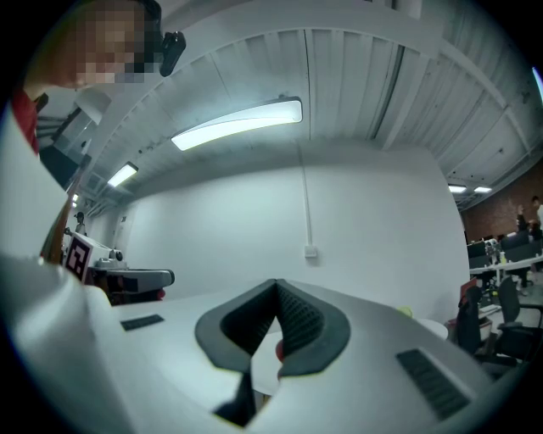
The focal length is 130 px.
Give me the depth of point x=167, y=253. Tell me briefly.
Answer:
124.2 cm or so.
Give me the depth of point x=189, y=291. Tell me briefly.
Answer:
104.1 cm or so.
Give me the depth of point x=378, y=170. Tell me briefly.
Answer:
111.6 cm or so.
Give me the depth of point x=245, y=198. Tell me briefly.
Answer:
128.0 cm or so.
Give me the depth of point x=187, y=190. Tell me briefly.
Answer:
151.7 cm or so.
